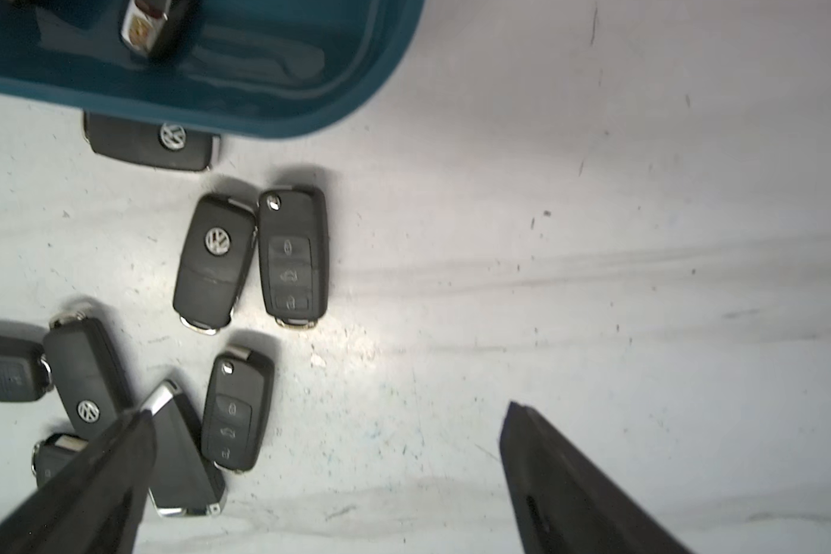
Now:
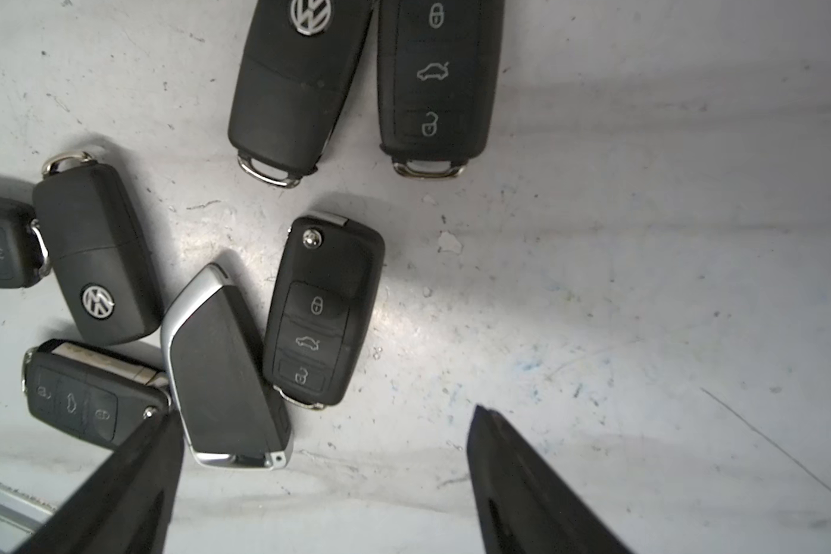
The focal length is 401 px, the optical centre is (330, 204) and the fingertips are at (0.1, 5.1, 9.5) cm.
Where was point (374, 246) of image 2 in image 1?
[268, 370]
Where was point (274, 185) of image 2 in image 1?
[203, 334]
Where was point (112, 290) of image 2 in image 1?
[98, 403]
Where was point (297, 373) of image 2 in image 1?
[223, 452]
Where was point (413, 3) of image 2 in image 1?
[275, 240]
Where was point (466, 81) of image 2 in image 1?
[307, 281]
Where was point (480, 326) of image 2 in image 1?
[341, 412]
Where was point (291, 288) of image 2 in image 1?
[215, 398]
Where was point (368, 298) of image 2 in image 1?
[267, 400]
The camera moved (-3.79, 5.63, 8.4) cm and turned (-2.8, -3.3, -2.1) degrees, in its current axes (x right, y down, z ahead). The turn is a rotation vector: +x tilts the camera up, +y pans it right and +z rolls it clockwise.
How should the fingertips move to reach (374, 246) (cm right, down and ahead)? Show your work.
Same point in image 1: (268, 370)
Lens distortion: small, but non-square pixels can throw off triangulation
Depth ≈ 12.6 cm
Right of the camera = (x − centre x) × depth / focal length = (374 − 330) × 12.6 / 401 = 1.4 cm
Down from the camera = (y − centre y) × depth / focal length = (246 − 204) × 12.6 / 401 = 1.3 cm
Offset = (right, down, depth) − fingertips = (1.4, 1.3, 12.6) − (0.1, 5.1, 9.5) = (1.3, -3.8, 3.1) cm
Between the fingers? no
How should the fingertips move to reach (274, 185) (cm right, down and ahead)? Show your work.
Same point in image 1: (203, 334)
Lens distortion: small, but non-square pixels can throw off triangulation
Depth ≈ 13.3 cm
Right of the camera = (x − centre x) × depth / focal length = (274 − 330) × 13.3 / 401 = -1.9 cm
Down from the camera = (y − centre y) × depth / focal length = (185 − 204) × 13.3 / 401 = -0.6 cm
Offset = (right, down, depth) − fingertips = (-1.9, -0.6, 13.3) − (0.1, 5.1, 9.5) = (-2.0, -5.7, 3.8) cm
Between the fingers? no
